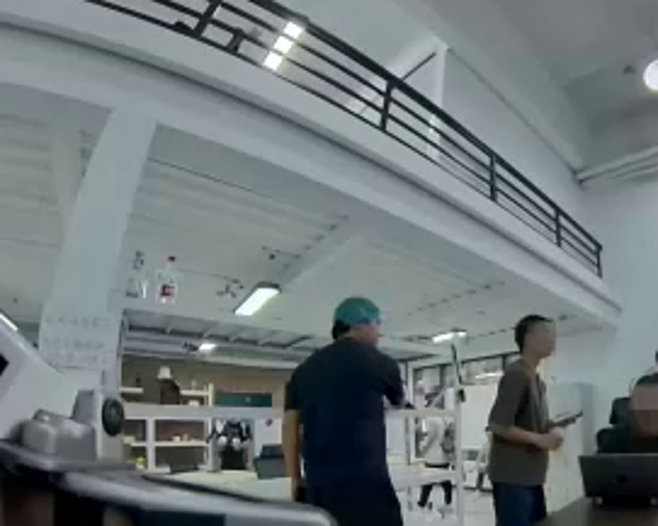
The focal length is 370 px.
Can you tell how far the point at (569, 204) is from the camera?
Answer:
14.8 ft
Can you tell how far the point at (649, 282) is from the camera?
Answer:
12.1 ft
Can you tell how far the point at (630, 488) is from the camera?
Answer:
2.5 ft
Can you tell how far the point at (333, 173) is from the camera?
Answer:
7.3 ft
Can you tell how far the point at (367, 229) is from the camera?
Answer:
8.6 ft
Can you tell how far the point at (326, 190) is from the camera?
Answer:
7.4 ft
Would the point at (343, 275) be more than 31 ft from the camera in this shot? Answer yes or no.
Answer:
No
